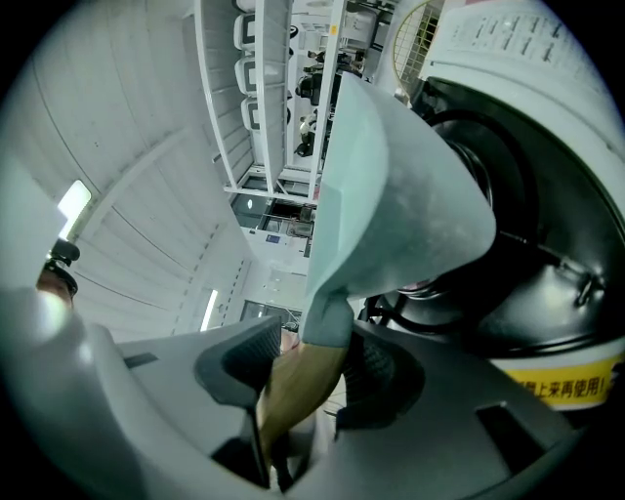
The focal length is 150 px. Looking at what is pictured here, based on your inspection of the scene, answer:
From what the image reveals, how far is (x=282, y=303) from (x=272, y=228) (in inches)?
99.90

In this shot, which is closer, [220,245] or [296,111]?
[220,245]

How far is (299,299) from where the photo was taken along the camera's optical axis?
4.07 metres

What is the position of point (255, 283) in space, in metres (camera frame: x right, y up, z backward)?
(-1.693, -1.058, -4.221)

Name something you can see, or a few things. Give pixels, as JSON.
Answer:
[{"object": "pan", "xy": [391, 186]}, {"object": "handle", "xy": [299, 386]}]

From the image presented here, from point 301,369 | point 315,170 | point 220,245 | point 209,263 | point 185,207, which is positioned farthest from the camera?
point 220,245

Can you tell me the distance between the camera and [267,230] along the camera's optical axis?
4.97 meters

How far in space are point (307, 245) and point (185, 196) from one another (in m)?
3.44

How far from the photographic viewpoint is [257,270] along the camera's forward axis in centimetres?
433.5

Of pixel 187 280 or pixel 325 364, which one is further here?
pixel 187 280

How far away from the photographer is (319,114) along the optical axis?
0.77m

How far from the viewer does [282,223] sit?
16.787ft

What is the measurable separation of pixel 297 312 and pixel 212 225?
3.16 m

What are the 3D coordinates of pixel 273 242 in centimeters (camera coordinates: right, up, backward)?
(-121.8, 18.2, -466.2)

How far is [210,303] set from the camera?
2.31 metres

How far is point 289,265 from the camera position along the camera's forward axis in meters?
4.38

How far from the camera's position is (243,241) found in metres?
3.59

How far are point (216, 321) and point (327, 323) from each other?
4.09 metres
